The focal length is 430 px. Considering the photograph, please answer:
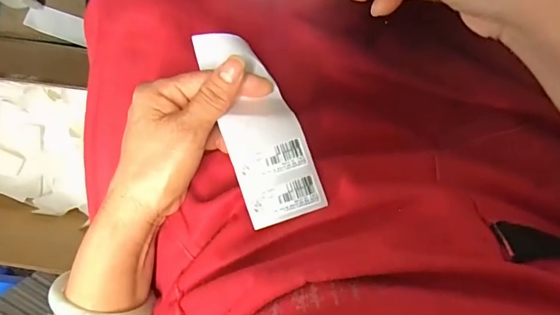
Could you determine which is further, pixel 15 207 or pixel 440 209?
pixel 15 207

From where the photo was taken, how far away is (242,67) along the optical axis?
27.5cm

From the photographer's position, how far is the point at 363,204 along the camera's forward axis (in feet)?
0.859

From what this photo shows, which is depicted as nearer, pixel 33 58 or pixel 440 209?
pixel 440 209

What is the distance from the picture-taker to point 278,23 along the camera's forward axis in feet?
1.383

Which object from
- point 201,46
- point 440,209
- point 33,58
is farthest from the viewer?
point 33,58

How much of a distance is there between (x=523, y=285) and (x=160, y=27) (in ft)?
1.019

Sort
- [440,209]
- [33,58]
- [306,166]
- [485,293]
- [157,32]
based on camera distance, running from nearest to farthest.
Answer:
[485,293] < [440,209] < [306,166] < [157,32] < [33,58]

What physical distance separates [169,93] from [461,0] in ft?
0.588

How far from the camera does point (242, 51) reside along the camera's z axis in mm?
319

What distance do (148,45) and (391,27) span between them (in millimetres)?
236

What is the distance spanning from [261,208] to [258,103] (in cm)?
7.5

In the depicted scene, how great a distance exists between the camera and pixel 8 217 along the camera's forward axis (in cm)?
101.8

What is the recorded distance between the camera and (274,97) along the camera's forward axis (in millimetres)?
306

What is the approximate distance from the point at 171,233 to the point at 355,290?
14.7cm

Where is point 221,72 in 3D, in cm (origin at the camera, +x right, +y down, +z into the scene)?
(-3.8, -5.5, 27.4)

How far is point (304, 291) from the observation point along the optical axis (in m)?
0.236

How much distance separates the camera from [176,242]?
308 mm

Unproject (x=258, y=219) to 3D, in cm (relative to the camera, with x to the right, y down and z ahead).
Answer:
(-1.5, 4.1, 28.0)

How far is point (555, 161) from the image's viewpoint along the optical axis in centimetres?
29.5

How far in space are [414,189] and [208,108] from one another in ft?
0.458

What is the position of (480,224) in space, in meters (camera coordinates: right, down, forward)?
(0.112, 0.038, 0.246)

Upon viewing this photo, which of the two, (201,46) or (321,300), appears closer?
(321,300)
